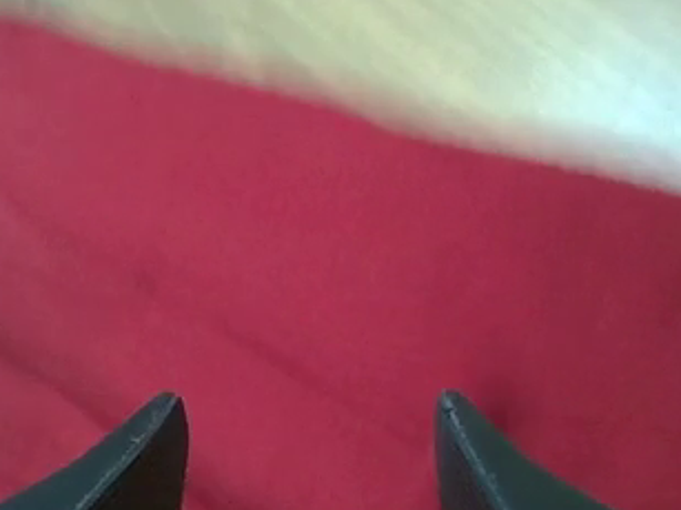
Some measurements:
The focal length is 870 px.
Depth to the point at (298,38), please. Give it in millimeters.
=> 343
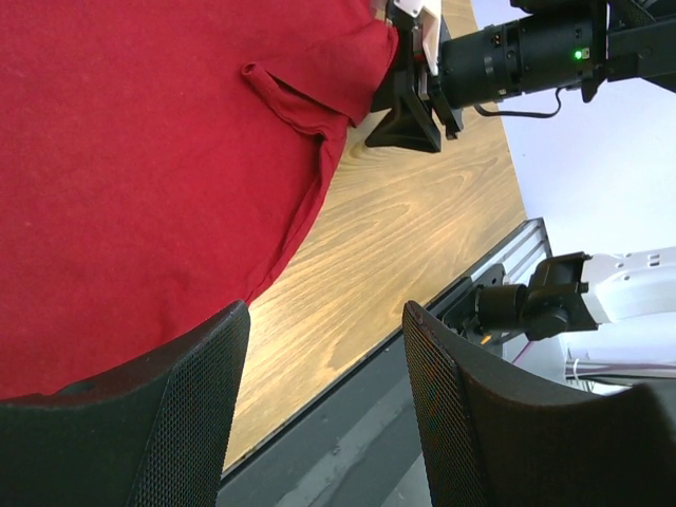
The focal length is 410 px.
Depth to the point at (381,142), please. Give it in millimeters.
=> 417
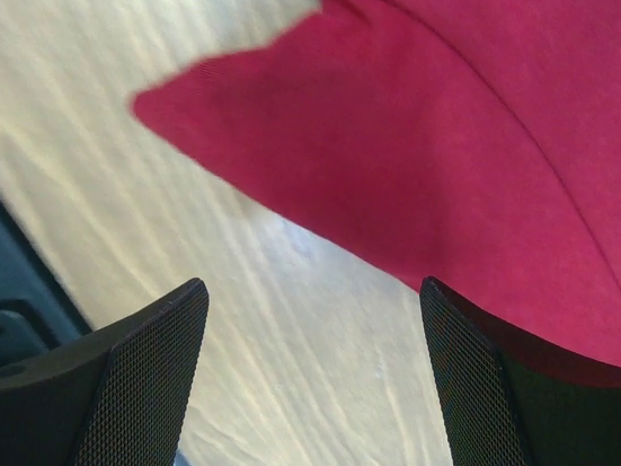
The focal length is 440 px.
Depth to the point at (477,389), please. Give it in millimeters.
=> 92
